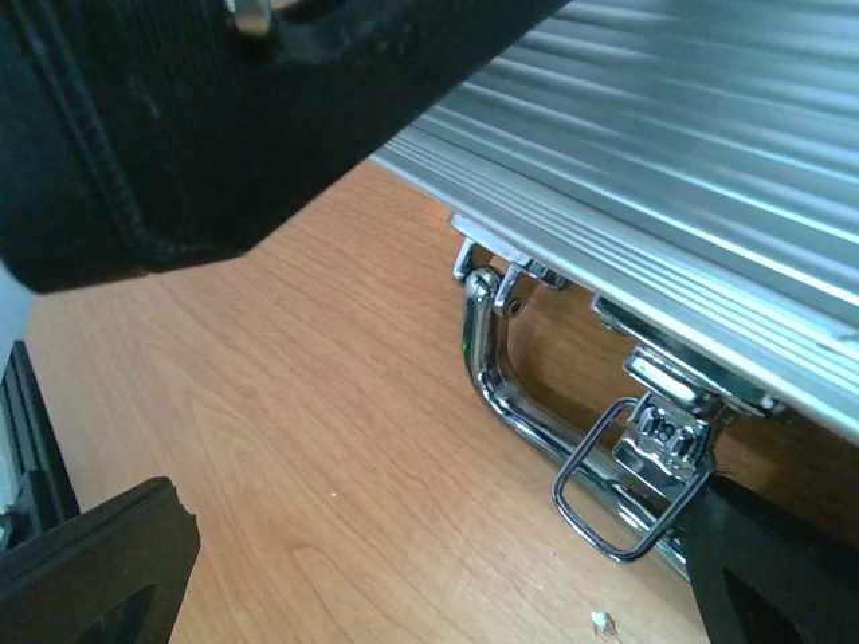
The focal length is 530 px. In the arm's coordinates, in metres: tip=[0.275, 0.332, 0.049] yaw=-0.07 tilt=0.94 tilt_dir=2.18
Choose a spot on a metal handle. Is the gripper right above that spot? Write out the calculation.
Metal handle: pixel (597, 472)
Spot straight below the gripper: (553, 492)
Error right in the image ≈ 0.015 m
Error up in the image ≈ 0.005 m
Image right, in the arm's axes = (cos(yaw), sin(yaw)) = (cos(-0.07), sin(-0.07)) = (0.998, -0.070)
Image up, in the arm's axes = (-sin(yaw), cos(yaw)) = (0.070, 0.998)
Move = error right × image right + error up × image up = 0.015 × (0.998, -0.070) + 0.005 × (0.070, 0.998) = (0.015, 0.004) m
Target = tip + move = (0.275, 0.332) + (0.015, 0.004) = (0.290, 0.336) m
Distance to move = √(0.015² + 0.004²) = 0.016 m
Lined up (within 0.02 m)? 0.016 < 0.02, so yes
